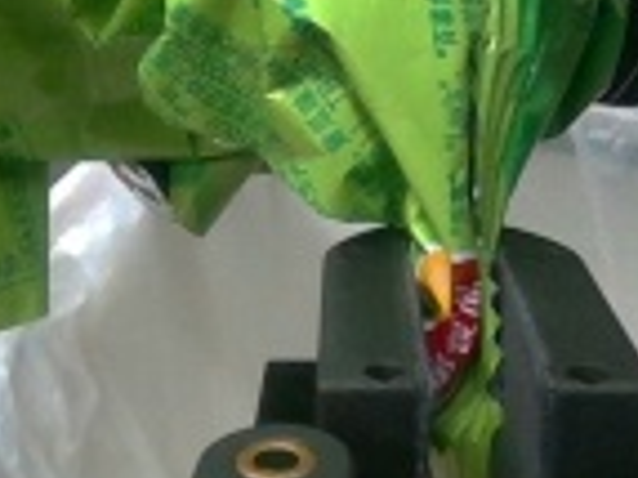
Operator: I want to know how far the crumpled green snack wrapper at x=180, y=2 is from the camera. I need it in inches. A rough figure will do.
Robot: 4
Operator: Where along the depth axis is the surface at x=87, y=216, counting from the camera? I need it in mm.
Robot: 232
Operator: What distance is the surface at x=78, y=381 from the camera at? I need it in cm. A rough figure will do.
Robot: 22
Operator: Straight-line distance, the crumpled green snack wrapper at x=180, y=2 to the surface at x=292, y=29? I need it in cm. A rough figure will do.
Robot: 1
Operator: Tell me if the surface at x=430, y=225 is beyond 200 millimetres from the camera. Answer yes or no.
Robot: no
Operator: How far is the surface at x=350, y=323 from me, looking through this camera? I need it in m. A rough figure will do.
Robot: 0.09
